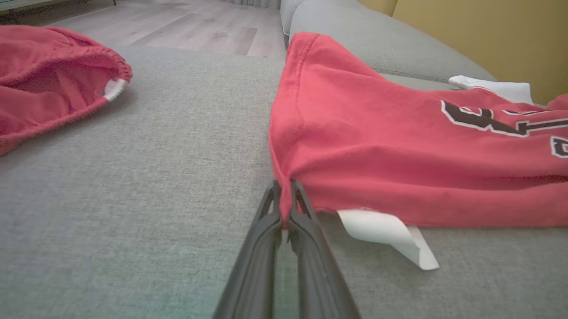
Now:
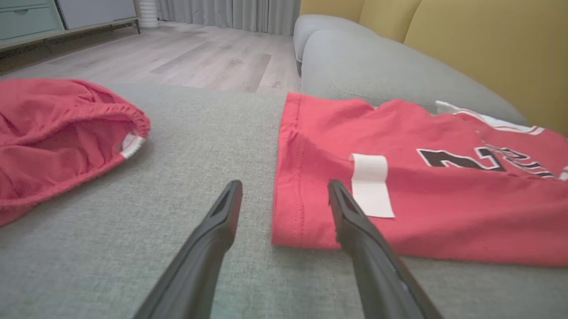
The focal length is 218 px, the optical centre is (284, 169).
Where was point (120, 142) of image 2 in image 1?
[102, 88]
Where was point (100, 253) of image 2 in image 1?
[87, 181]
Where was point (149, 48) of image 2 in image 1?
[126, 20]
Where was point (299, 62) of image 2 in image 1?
[286, 35]
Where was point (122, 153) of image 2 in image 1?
[105, 96]
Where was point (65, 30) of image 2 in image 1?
[35, 1]
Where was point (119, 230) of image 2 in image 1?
[105, 163]
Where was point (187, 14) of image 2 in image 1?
out of view
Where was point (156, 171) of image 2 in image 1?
[140, 115]
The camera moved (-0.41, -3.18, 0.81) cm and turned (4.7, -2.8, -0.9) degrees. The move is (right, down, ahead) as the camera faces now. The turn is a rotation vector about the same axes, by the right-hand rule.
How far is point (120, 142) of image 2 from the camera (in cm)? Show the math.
Same point in image 1: (102, 88)
Lens distortion: too large to triangulate
Depth by eye ≈ 17.2 cm
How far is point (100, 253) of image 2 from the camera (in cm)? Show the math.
Same point in image 1: (87, 181)
Lens distortion: too large to triangulate
Depth by eye ≈ 11.8 cm
